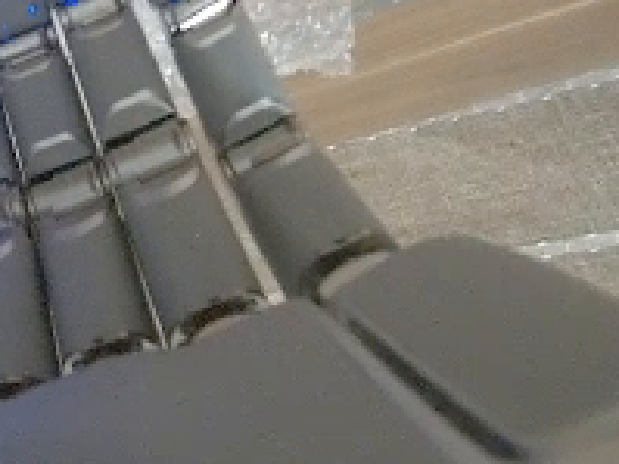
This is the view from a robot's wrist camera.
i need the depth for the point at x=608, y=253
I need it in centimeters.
~61 cm

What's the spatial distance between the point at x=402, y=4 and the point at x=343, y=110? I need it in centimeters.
~16 cm

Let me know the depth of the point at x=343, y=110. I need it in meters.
~0.50 m

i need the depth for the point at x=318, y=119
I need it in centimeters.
~50 cm

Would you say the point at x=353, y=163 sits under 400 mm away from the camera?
No

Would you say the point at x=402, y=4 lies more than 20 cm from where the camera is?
Yes

